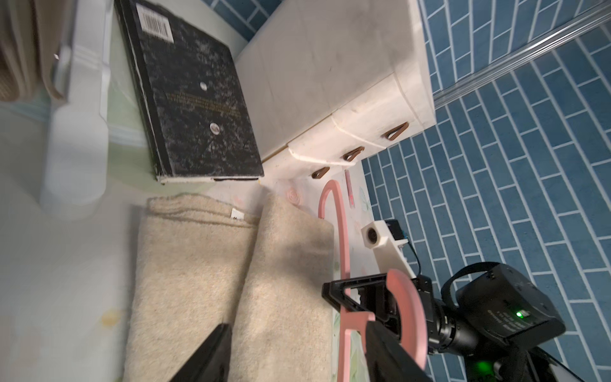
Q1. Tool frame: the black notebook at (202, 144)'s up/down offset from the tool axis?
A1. 0.029 m up

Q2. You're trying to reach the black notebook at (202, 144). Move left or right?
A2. left

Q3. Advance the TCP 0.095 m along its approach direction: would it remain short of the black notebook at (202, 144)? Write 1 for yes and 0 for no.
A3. 1

